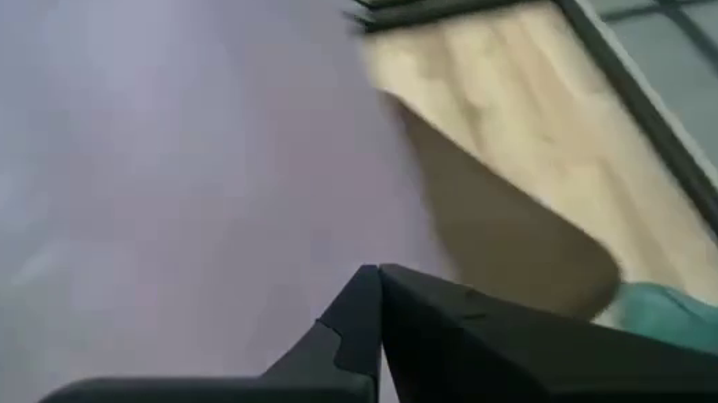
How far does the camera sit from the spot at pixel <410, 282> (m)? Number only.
0.092
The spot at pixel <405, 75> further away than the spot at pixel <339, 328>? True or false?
True.
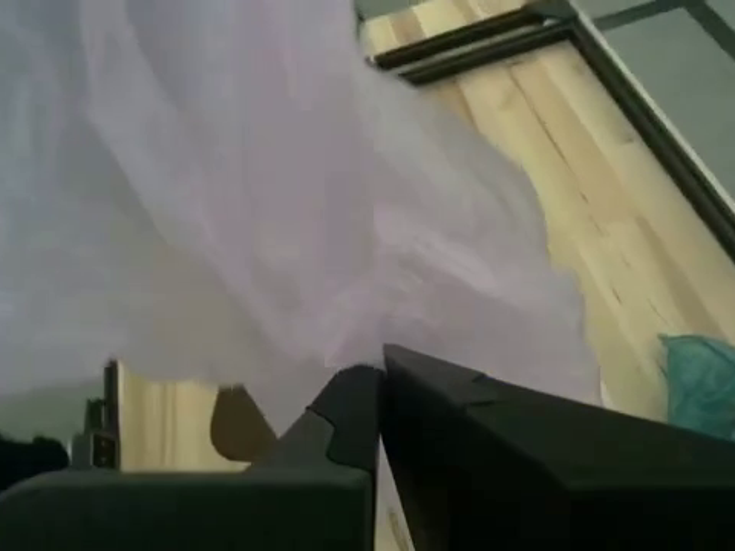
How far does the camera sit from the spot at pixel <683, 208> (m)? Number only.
0.608
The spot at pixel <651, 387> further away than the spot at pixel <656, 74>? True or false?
False.
